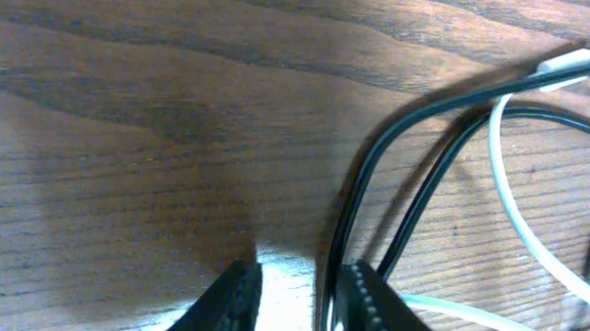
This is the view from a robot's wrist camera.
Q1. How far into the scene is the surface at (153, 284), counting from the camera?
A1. around 9.1 cm

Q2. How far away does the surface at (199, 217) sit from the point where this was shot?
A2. around 9.1 cm

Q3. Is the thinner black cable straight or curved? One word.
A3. Curved

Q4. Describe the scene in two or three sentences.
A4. Black and white cables lie on the right side of a brown wood-grain surface, with part of a white object at the upper right edge. The left side of the surface is mostly bare. The dark, blurry tips of a gripper show at the bottom, and light reflects off the surface near them.

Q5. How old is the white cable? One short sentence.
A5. I can't tell its age from the photo.

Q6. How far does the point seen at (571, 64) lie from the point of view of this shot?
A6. around 11.5 cm

